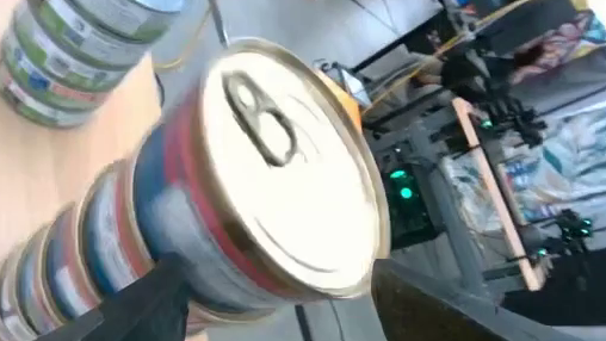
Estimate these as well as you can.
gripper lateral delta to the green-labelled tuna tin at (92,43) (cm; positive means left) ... 11.4
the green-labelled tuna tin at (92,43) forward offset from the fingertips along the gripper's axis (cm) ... 17.0
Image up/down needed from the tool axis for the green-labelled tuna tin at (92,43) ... up
